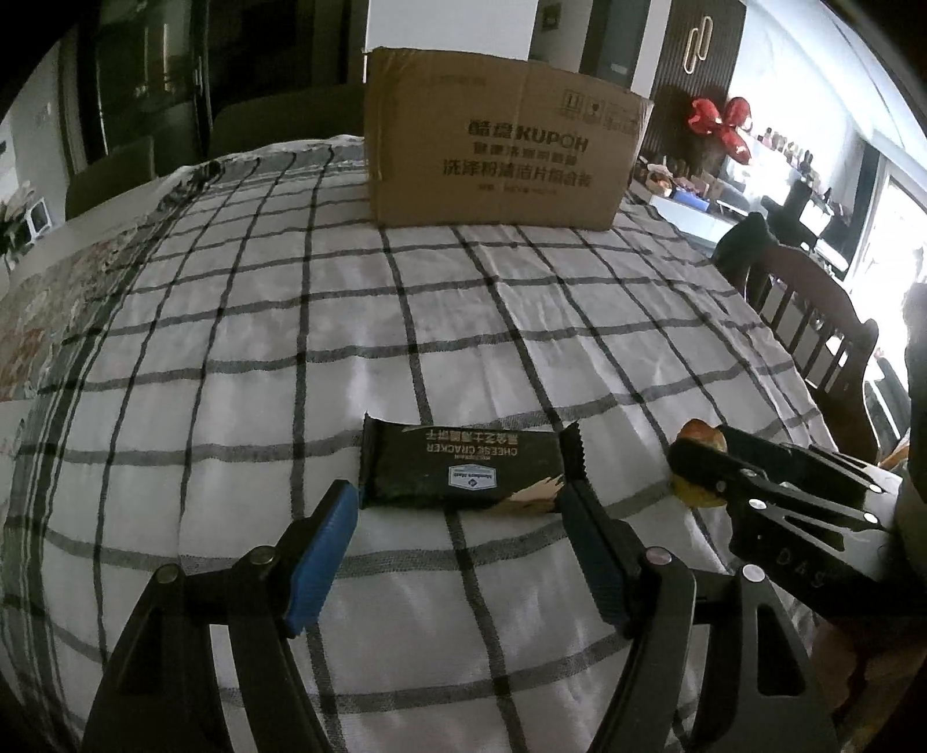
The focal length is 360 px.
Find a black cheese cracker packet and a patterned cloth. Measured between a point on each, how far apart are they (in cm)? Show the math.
Black cheese cracker packet: at (410, 466), depth ≈ 13.4 cm
Patterned cloth: at (204, 401), depth ≈ 14.7 cm
Offset across the image ≈ 11.3 cm
Depth offset = 14.7 - 13.4 = 1.3 cm
Total distance = √(offset across the image² + depth offset²) = √(11.3² + 1.3²) = 11.4 cm
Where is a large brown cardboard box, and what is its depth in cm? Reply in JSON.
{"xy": [471, 136], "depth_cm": 20.9}
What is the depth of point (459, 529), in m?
0.128
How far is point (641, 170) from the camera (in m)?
1.747
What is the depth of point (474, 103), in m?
0.186
